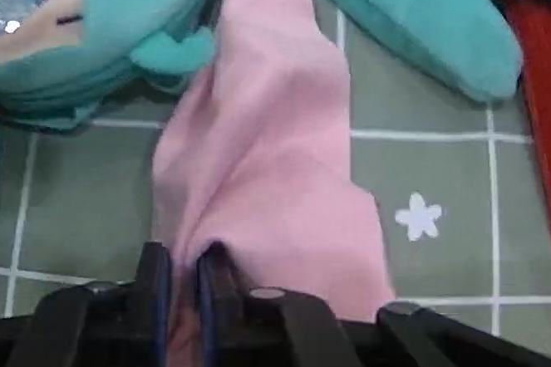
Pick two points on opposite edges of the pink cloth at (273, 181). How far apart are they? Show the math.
Actual size ≈ 5.2 cm
Opposite edges: (153, 194), (349, 173)
Size in the image = √((349 − 153)² + (194 − 173)²) = 197 px
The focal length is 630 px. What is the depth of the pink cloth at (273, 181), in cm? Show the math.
Distance from the camera = focal length × actual size ÷ size in the image = 630 × 5.2 ÷ 197 = 16.6 cm
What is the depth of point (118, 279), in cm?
17.1
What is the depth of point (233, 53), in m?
0.162
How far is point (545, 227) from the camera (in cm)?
15.9
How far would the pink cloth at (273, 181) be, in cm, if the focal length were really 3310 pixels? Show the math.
Distance from the camera = focal length × actual size ÷ size in the image = 3310 × 5.2 ÷ 197 = 87.4 cm
